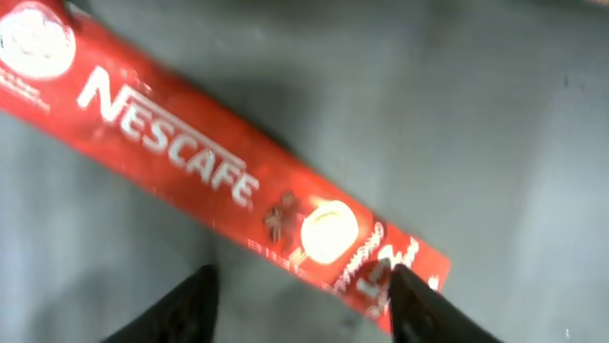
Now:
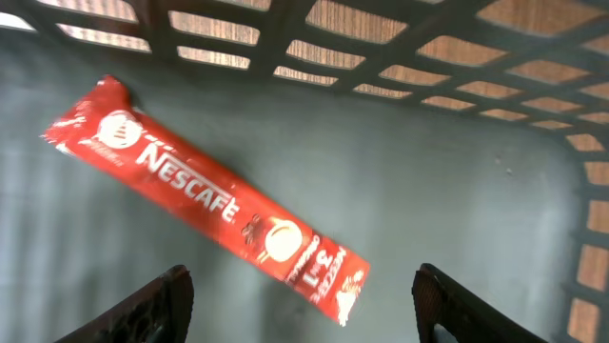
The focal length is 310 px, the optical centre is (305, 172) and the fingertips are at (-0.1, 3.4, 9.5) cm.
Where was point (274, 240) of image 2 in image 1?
[313, 231]
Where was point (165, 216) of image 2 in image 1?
[143, 197]
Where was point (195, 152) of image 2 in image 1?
[178, 85]
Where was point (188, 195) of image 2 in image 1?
[175, 163]
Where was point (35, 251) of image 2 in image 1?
out of view
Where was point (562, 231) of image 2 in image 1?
out of view
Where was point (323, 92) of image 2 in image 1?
out of view
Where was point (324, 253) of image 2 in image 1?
[388, 250]
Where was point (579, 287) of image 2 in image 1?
out of view
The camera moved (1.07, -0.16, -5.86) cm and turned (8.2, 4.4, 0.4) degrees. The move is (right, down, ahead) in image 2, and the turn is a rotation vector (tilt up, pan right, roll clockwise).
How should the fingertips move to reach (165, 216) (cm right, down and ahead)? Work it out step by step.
Same point in image 1: (143, 197)
Lens distortion: small
Corrected for the turn = (143, 197) rotated by (-8.2, -4.4, -0.4) degrees = (107, 246)
Disparity in x = 107 − 165 = -58 px
Pixels from centre = 107 − 305 = -198 px
Depth = (focal length × move right − pixels from centre × move ahead) ÷ disparity = (310 × 1.07 − (-198) × (-5.86)) ÷ (-58) = (331.7 − 1160.28) ÷ (-58) = -828.58 ÷ (-58) = 14.3 cm
Right of the camera = (x − centre x) × depth ÷ focal length = (165 − 305) × 14.3 ÷ 310 = -6.5 cm
Down from the camera = (y − centre y) × depth ÷ focal length = (216 − 172) × 14.3 ÷ 310 = 2.0 cm
From the fingertips = (right, down, depth) − fingertips = (-6.5, 2.0, 14.3) − (-0.1, 3.4, 9.5) = (-6.4, -1.4, 4.8) cm
Between the fingers? no
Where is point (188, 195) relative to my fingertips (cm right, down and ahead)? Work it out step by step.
Same point in image 1: (175, 163)
Lens distortion: small
Corrected for the turn = (175, 163) rotated by (-8.2, -4.4, -0.4) degrees = (145, 209)
Disparity in x = 145 − 188 = -43 px
Pixels from centre = 145 − 305 = -160 px
Depth = (focal length × move right − pixels from centre × move ahead) ÷ disparity = (310 × 1.07 − (-160) × (-5.86)) ÷ (-43) = (331.7 − 937.6) ÷ (-43) = -605.9 ÷ (-43) = 14.1 cm
Right of the camera = (x − centre x) × depth ÷ focal length = (188 − 305) × 14.1 ÷ 310 = -5.3 cm
Down from the camera = (y − centre y) × depth ÷ focal length = (195 − 172) × 14.1 ÷ 310 = 1.0 cm
From the fingertips = (right, down, depth) − fingertips = (-5.3, 1.0, 14.1) − (-0.1, 3.4, 9.5) = (-5.2, -2.4, 4.6) cm
Between the fingers? no
